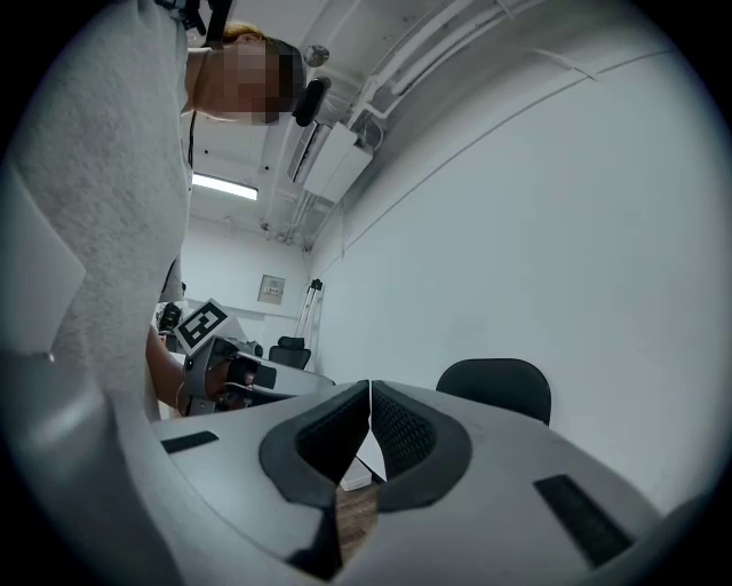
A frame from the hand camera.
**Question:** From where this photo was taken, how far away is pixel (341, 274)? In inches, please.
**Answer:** about 75.8 inches

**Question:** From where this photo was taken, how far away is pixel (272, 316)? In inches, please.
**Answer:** about 111.3 inches

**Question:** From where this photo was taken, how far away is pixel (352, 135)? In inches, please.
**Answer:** about 49.6 inches

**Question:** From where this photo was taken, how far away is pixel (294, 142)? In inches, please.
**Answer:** about 61.4 inches

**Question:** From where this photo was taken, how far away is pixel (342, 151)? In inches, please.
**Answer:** about 55.5 inches

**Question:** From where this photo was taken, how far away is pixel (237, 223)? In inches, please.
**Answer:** about 104.1 inches

